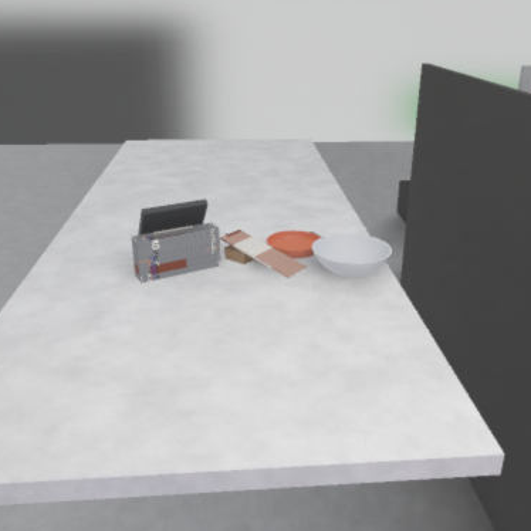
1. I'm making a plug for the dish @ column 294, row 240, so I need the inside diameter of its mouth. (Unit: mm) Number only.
97
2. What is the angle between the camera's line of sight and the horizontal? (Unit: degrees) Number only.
24
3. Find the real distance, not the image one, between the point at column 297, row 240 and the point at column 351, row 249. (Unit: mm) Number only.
117
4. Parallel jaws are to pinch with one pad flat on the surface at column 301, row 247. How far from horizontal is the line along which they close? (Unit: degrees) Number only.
84
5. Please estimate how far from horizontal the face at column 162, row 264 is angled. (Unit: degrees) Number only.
90
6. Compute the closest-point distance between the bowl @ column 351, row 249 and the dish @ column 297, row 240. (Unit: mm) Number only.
21
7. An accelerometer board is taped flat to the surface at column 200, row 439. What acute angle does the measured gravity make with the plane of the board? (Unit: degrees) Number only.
90
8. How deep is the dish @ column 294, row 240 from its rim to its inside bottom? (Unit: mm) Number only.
13
